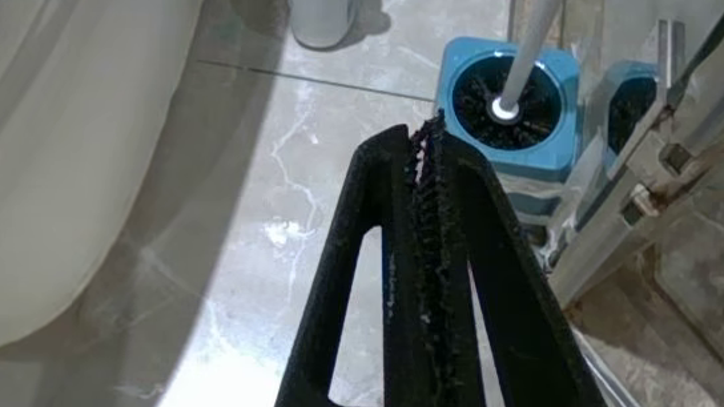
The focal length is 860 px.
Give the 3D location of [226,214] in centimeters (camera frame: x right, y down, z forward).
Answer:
(-11.9, 0.9, 73.8)

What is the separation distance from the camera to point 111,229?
70.0 cm

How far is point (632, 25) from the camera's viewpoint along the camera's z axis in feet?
1.68

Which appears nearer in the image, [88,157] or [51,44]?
[51,44]

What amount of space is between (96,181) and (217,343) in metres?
0.16

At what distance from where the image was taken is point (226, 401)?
0.68m

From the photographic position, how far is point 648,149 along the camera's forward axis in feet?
1.43

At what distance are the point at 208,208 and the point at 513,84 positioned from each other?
295mm

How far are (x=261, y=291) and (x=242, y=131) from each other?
15.1cm

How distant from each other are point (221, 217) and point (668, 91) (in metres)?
0.42

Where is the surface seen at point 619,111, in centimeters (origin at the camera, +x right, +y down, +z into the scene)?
(14.7, -5.4, 50.4)

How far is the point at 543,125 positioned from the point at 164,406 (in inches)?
14.25

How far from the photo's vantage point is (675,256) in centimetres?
70.2

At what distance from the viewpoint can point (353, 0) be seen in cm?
76.8

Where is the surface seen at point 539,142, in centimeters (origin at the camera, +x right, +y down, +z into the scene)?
(11.7, -4.1, 58.4)

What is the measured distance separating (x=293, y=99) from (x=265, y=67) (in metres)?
0.04

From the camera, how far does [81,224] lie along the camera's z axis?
2.148ft

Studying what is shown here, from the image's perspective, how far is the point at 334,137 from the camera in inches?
30.18

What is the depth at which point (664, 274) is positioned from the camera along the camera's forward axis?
695 millimetres
